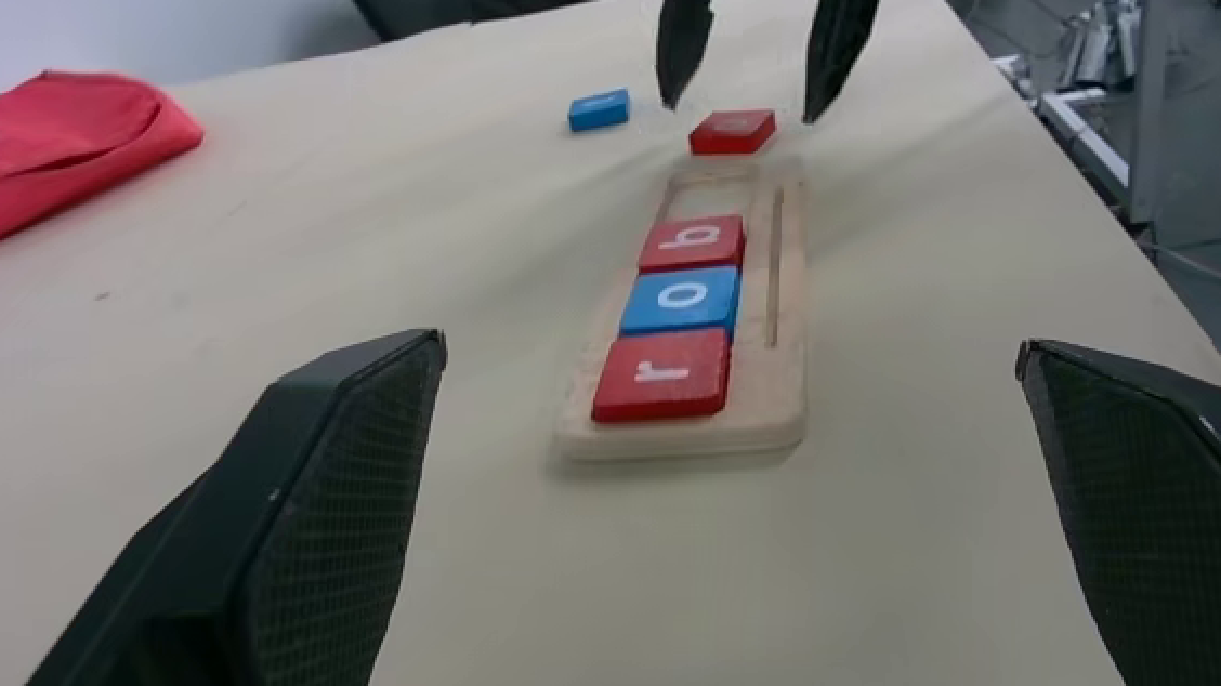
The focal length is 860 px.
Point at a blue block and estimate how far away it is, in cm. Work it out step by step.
Position in the image: (676, 301)
Endpoints: (628, 300), (737, 300)
Size in pixels = 737 - 628 = 109 px
Physical size ≈ 3.2 cm
Distance from the camera = focal length × physical size / size in pixels = 860 × 3.2 / 109 = 25.2 cm
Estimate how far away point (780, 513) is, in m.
0.182
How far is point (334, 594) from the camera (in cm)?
7.1
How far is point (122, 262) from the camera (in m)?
0.419
